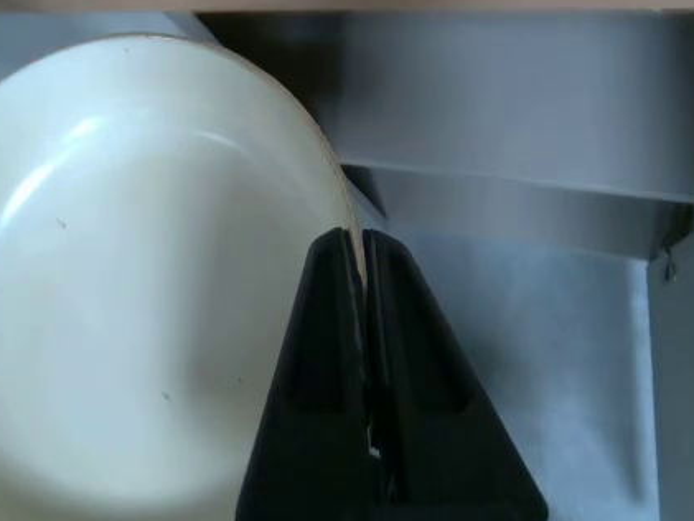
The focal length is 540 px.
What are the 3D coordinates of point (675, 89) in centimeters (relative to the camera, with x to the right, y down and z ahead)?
(30.8, -16.1, 52.7)

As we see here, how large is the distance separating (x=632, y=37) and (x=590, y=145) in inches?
4.60

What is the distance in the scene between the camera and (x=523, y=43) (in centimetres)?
58.4

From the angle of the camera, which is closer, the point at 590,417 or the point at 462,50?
the point at 462,50

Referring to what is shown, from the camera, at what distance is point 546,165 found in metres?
0.553

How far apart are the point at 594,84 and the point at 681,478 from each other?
1.379ft

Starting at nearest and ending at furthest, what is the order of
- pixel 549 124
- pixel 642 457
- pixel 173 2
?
pixel 173 2 < pixel 549 124 < pixel 642 457

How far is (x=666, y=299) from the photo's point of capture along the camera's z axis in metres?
0.660

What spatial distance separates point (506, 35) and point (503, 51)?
19 mm

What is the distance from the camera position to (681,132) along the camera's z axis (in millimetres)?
518

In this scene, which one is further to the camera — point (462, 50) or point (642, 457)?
point (642, 457)

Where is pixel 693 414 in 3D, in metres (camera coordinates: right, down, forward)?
(0.336, 0.150, 0.544)

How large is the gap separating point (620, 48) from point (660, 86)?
0.181 feet

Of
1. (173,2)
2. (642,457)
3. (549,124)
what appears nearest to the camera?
(173,2)

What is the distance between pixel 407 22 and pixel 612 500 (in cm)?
73.4

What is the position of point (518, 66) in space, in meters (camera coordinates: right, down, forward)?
(0.179, -0.203, 0.581)

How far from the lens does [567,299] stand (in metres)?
0.881

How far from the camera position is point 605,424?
84.2 cm

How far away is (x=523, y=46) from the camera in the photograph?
584 mm

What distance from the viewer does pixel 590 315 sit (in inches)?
34.04

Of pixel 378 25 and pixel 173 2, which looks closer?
pixel 173 2

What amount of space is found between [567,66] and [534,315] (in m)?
0.444

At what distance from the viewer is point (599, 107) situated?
548mm
